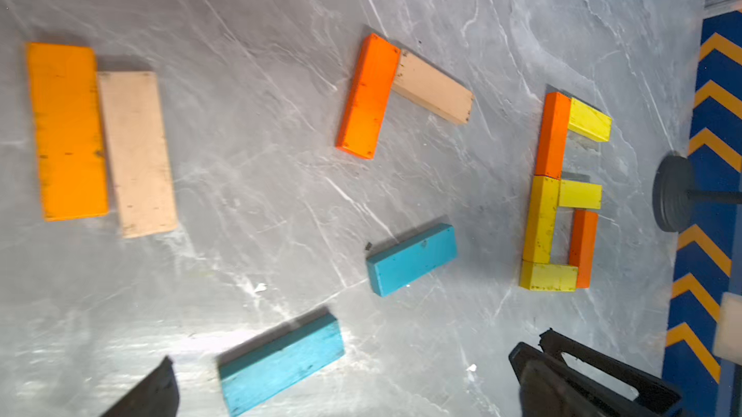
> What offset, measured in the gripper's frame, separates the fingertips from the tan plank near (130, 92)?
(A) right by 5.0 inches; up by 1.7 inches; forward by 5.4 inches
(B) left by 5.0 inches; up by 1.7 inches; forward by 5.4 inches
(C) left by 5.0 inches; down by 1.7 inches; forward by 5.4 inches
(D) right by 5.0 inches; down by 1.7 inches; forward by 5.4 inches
(B) left by 5.0 inches; up by 1.7 inches; forward by 5.4 inches
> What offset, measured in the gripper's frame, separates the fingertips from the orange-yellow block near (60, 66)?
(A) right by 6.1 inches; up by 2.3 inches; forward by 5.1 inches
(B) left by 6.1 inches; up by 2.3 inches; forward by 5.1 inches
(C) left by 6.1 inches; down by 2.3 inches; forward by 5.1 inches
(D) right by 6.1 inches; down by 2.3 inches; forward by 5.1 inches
(B) left by 6.1 inches; up by 2.3 inches; forward by 5.1 inches
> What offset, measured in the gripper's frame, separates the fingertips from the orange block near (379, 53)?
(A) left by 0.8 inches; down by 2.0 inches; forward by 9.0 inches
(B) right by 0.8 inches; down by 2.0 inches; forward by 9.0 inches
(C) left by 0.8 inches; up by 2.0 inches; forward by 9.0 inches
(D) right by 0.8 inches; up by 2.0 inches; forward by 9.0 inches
(D) right by 0.8 inches; up by 2.0 inches; forward by 9.0 inches
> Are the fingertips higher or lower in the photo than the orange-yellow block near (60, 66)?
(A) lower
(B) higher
(A) lower
